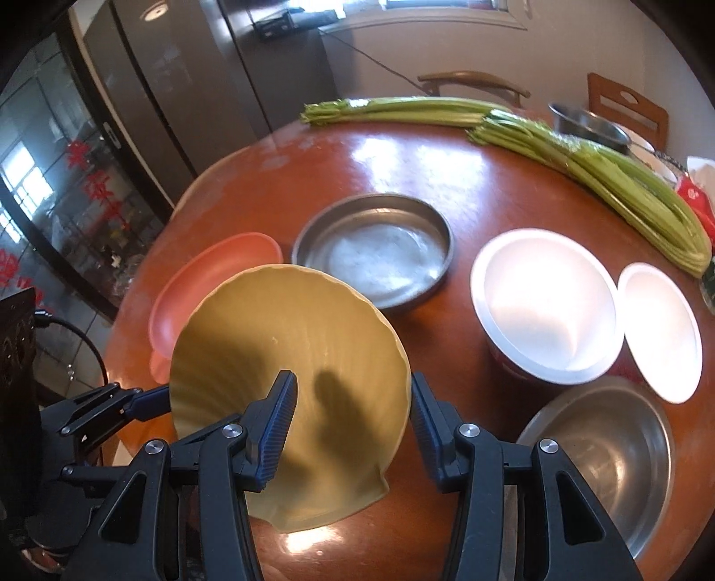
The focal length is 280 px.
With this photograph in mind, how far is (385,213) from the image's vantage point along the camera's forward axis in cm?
26.8

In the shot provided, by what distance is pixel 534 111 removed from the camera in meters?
0.414

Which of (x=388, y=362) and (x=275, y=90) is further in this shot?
(x=275, y=90)

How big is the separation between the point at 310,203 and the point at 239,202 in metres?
0.129

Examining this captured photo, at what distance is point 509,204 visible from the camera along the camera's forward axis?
253 mm

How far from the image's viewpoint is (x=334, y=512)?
10.5cm

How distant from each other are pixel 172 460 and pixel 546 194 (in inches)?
15.35

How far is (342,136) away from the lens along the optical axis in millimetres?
428

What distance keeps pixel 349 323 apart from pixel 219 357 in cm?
8.2

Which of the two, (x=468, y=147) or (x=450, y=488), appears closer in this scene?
(x=450, y=488)

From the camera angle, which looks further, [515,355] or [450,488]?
[515,355]

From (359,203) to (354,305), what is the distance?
17.8 centimetres

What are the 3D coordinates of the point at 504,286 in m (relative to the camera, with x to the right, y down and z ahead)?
(0.102, -0.013, 0.165)

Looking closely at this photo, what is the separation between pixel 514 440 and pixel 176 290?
33.1 centimetres

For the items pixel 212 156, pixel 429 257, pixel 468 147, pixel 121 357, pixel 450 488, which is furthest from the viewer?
pixel 212 156

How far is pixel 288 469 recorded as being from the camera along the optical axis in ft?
0.399

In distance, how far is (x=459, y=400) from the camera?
164 millimetres

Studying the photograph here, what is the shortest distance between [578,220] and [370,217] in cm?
24.0

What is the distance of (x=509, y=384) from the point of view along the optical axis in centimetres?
16.0

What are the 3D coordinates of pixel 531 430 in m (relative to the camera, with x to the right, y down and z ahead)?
(0.088, 0.062, 0.105)

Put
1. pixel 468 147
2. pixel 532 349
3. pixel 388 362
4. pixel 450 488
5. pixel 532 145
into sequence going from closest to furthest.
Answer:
1. pixel 450 488
2. pixel 388 362
3. pixel 532 349
4. pixel 532 145
5. pixel 468 147

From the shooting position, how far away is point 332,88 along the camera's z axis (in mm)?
1029

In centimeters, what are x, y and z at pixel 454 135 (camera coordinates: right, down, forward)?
(16.5, -27.5, 36.2)
